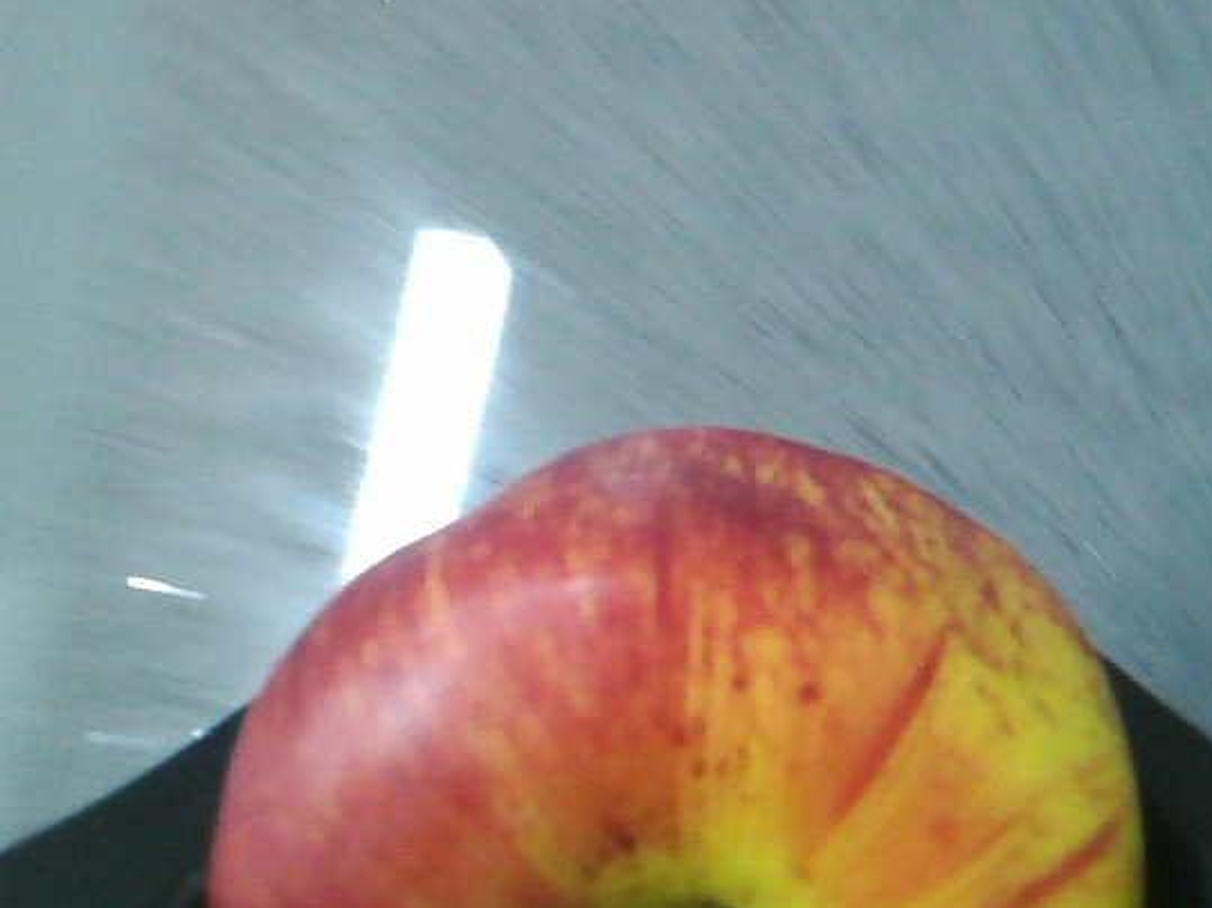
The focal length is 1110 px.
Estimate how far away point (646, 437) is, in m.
0.089
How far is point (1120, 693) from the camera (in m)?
0.090
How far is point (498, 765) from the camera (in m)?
0.067
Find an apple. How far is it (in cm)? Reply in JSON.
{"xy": [711, 711], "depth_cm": 6.7}
